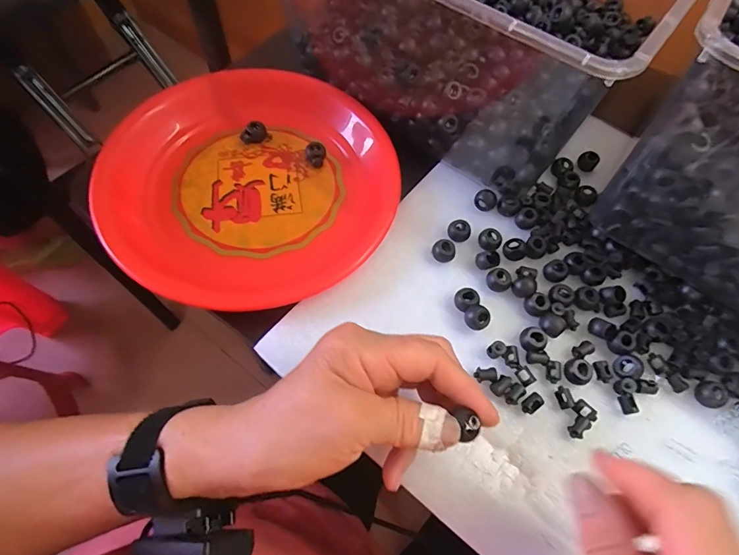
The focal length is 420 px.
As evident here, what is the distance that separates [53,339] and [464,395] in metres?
1.05

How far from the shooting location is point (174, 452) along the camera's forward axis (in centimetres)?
21.1

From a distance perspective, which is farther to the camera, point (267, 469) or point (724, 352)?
point (724, 352)

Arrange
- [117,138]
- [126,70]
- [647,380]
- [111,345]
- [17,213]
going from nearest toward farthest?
[647,380], [117,138], [126,70], [17,213], [111,345]

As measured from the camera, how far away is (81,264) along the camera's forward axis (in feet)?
3.41

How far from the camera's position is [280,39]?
0.44m

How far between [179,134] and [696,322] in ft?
1.43

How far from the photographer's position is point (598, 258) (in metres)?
0.33

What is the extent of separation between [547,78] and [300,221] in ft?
0.77

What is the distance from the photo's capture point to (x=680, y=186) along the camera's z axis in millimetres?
265

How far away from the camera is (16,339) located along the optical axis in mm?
871

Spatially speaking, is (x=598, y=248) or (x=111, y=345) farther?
(x=111, y=345)

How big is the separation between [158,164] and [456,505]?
338 millimetres

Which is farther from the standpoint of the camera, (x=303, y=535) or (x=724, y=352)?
(x=303, y=535)

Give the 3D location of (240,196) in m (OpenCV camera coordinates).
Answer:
(-0.106, -0.066, 0.343)

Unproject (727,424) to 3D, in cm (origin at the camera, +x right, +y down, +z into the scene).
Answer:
(24.0, 9.8, 28.2)

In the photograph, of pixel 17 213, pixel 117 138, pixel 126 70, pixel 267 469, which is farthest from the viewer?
pixel 17 213

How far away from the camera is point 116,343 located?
1009mm

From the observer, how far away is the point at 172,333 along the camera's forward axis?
103.6cm

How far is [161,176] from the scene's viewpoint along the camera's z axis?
348 millimetres

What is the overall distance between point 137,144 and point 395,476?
31.3 cm

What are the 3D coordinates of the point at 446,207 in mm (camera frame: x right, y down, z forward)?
(63, -56, 342)

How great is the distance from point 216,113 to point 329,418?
0.31 meters
